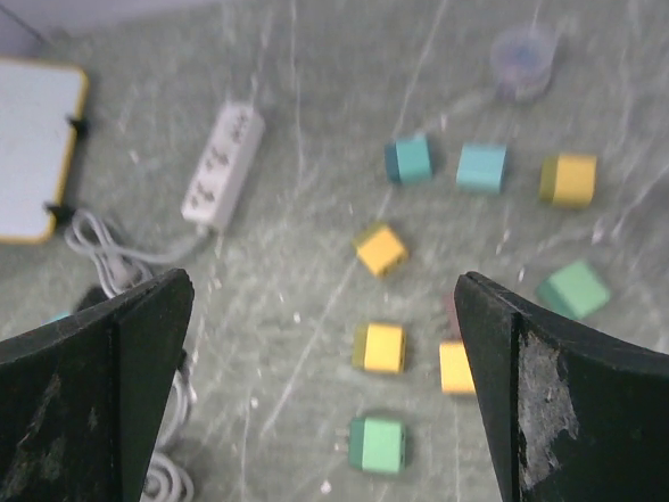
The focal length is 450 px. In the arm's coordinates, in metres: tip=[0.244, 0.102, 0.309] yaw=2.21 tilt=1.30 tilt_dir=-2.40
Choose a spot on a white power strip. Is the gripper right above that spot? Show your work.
White power strip: pixel (214, 189)
Going straight down, the gripper lands at: (444, 361)
Gap right in the picture ≈ -0.250 m
Gap up in the picture ≈ 0.201 m
Picture right, in the arm's axes = (cos(yaw), sin(yaw)) = (cos(2.21), sin(2.21)) = (-0.597, 0.803)
Picture up, in the arm's axes = (-sin(yaw), cos(yaw)) = (-0.803, -0.597)
Move = gap right · picture right + gap up · picture up = -0.250 · (-0.597, 0.803) + 0.201 · (-0.803, -0.597) = (-0.012, -0.321) m
New position = tip + move = (0.244, 0.102) + (-0.012, -0.321) = (0.232, -0.219) m
Length of the move = √((-0.012)² + (-0.321)²) = 0.321 m
Lined up (within 0.02 m)? 0.321 ≥ 0.02, so no
